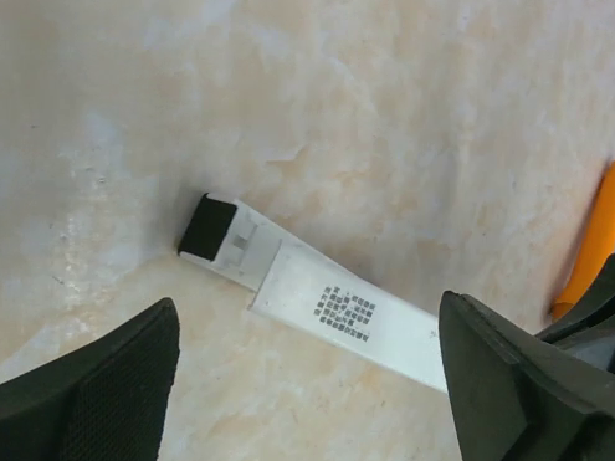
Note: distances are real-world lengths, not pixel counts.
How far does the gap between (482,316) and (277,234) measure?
11.4cm

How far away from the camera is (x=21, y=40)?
168 millimetres

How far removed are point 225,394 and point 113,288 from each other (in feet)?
0.27

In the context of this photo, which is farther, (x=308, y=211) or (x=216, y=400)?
(x=308, y=211)

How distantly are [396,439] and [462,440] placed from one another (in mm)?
272

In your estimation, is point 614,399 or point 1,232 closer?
point 614,399

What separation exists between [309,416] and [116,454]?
0.22 m

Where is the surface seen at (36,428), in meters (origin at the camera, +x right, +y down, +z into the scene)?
(-0.034, 0.025, 0.067)

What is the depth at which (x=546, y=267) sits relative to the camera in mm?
542

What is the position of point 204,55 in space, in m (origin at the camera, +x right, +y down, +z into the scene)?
(-0.041, -0.070, 0.216)

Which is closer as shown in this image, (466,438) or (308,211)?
(466,438)

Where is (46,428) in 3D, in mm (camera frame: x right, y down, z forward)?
(-34, 26, 69)

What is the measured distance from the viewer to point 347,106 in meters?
0.28

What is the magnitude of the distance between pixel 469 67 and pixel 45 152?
284mm

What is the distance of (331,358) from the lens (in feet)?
1.02

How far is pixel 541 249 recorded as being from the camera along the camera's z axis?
1.723 ft

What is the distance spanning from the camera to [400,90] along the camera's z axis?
1.032 feet

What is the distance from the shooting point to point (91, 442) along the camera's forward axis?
8.4cm

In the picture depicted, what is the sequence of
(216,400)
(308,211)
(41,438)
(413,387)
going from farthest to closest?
(413,387) > (308,211) > (216,400) > (41,438)

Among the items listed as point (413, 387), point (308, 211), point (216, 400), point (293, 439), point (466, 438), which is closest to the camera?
point (466, 438)

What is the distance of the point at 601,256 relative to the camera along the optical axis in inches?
22.67

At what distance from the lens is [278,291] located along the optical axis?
230 millimetres
